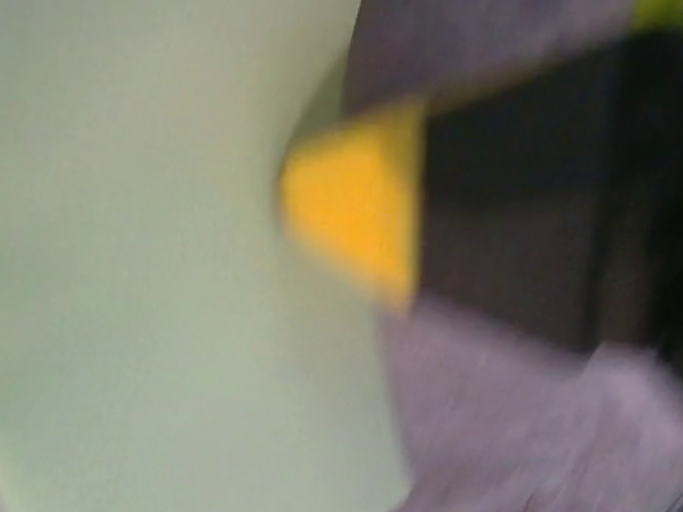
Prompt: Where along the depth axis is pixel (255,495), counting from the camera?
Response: about 15.5 centimetres

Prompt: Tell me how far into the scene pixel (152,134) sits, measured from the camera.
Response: about 13.0 centimetres

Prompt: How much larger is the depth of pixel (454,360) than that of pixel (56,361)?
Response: about 9.3 centimetres

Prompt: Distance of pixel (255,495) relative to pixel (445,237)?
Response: about 7.5 centimetres

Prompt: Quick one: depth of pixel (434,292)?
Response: about 13.0 centimetres

